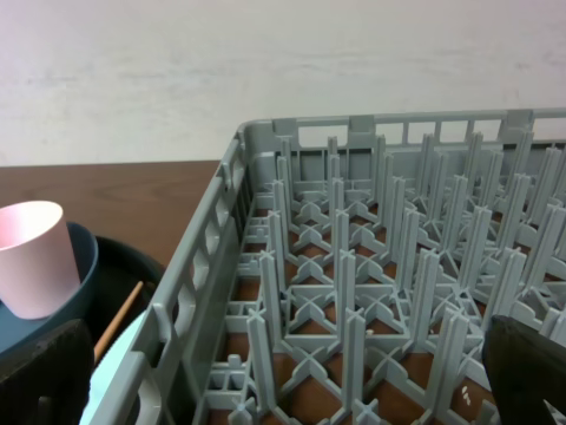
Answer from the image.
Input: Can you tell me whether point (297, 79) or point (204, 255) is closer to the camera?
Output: point (204, 255)
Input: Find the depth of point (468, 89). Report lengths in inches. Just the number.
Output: 21.2
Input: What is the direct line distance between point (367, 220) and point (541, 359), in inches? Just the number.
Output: 14.3
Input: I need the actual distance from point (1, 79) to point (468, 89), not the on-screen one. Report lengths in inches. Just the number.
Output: 27.7
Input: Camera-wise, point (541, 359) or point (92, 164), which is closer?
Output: point (541, 359)
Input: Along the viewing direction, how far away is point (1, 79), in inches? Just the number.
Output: 23.4
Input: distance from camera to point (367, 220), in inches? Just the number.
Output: 17.1
